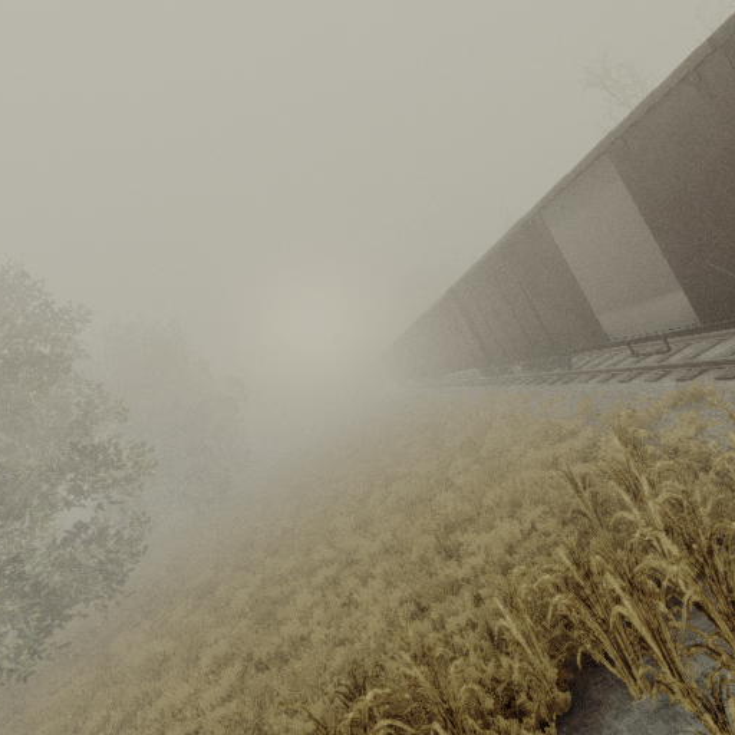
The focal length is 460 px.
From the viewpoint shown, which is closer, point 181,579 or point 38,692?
point 38,692

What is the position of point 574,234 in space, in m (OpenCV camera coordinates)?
(6.96, -4.44, 14.83)

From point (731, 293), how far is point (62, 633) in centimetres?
2607

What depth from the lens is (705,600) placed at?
11.4 ft

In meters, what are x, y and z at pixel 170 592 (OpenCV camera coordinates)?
(-6.96, 7.98, 17.02)

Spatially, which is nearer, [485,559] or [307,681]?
[307,681]

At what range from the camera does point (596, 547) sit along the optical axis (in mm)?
6121

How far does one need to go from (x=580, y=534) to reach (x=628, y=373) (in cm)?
645

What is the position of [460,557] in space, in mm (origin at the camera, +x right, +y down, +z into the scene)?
(1649, 3327, 8060)

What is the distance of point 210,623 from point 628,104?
23385 millimetres

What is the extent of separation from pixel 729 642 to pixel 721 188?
5607mm

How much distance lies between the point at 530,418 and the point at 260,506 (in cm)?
1631

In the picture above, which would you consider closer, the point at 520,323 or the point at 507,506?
the point at 507,506

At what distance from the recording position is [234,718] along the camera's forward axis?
253 inches

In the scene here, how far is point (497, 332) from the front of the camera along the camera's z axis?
1633 centimetres

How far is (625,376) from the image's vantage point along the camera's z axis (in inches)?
447

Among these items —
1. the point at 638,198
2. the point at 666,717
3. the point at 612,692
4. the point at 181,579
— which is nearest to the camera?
the point at 666,717

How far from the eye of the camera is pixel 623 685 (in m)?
4.51

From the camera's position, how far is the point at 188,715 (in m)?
7.85

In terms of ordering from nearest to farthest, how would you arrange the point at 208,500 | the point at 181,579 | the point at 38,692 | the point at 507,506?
the point at 507,506 < the point at 38,692 < the point at 181,579 < the point at 208,500

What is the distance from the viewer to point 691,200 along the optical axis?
6.48 metres
